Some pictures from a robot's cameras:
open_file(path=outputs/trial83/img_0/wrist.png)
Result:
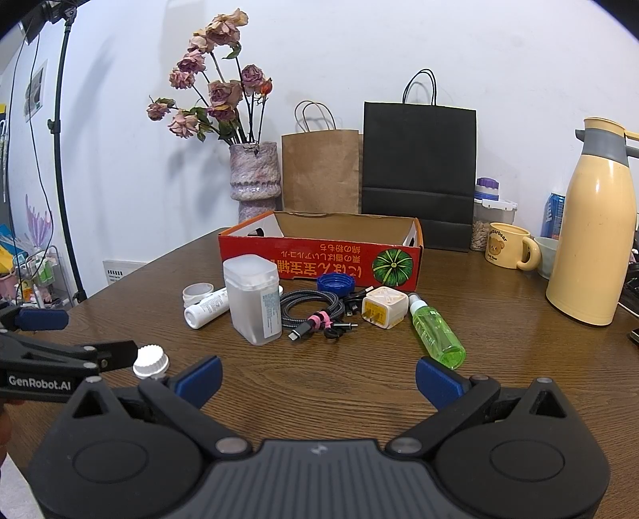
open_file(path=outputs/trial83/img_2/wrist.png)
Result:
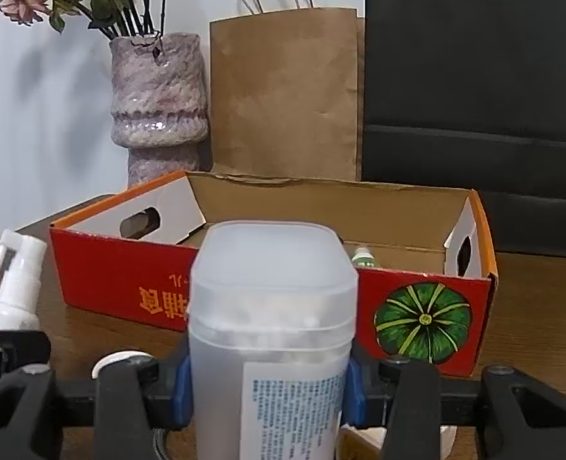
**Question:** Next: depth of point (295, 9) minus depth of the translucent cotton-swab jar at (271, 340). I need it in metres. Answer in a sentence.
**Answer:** The difference in camera distance, point (295, 9) minus the translucent cotton-swab jar at (271, 340), is 0.456 m.

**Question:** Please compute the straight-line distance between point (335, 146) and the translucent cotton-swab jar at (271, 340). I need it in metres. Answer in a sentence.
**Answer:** The actual distance between point (335, 146) and the translucent cotton-swab jar at (271, 340) is close to 0.492 m.

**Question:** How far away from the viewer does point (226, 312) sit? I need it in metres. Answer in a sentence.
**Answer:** In camera coordinates, point (226, 312) has a depth of 0.099 m.

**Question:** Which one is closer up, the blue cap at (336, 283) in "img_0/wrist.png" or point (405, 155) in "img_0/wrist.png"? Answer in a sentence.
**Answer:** Of the blue cap at (336, 283) in "img_0/wrist.png" and point (405, 155) in "img_0/wrist.png", the shallower in depth is the blue cap at (336, 283) in "img_0/wrist.png".

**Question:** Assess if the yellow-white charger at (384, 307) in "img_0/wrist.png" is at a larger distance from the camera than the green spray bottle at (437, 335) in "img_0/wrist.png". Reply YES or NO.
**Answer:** YES

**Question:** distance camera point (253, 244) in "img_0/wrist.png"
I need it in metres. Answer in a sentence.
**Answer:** The camera depth at point (253, 244) in "img_0/wrist.png" is 0.467 m.

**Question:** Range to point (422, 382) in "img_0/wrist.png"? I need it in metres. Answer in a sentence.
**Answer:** From where the picture was taken, point (422, 382) in "img_0/wrist.png" is about 0.122 m away.

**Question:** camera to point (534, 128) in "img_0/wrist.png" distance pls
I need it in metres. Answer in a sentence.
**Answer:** The z-distance from the camera to point (534, 128) in "img_0/wrist.png" is 0.541 m.

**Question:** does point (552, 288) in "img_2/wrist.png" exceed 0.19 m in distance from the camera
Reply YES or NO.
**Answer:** YES

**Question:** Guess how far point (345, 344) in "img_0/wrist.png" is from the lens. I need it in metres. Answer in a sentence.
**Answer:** From where the picture was taken, point (345, 344) in "img_0/wrist.png" is about 0.318 m away.

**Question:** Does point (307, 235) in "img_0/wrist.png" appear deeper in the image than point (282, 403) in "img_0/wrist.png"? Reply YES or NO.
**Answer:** YES

